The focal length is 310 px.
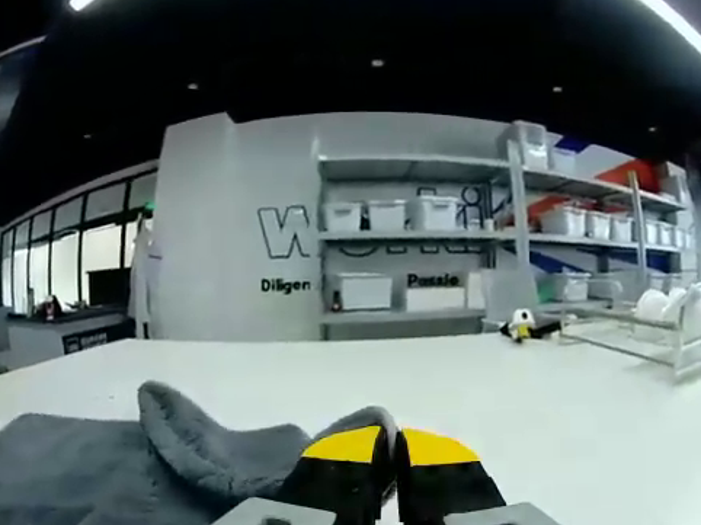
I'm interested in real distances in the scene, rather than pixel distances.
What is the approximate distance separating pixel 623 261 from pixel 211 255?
4.472 meters

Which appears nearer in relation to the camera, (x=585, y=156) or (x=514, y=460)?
(x=514, y=460)

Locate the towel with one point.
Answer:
(118, 486)

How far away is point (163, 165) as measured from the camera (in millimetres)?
2581

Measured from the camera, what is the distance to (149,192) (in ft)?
10.647

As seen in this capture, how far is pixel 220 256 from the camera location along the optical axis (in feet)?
8.657

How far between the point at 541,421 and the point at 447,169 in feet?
7.579

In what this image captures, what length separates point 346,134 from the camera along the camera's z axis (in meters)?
2.773

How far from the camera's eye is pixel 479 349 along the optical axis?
0.750 m

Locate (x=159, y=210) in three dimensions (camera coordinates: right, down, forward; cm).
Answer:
(-188.7, -54.6, 255.9)

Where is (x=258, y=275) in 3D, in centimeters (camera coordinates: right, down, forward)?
(-83.1, 10.7, 267.0)

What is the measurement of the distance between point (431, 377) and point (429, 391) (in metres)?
0.079

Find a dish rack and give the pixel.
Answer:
(650, 333)

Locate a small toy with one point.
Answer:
(522, 327)

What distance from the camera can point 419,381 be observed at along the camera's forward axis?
1.780 feet

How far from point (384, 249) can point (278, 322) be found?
1141 millimetres

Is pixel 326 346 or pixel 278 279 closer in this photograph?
pixel 326 346

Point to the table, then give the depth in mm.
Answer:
(629, 435), 204 mm

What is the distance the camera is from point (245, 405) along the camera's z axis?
449mm

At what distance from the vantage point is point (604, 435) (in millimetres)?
227

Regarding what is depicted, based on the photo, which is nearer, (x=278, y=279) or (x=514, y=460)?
(x=514, y=460)
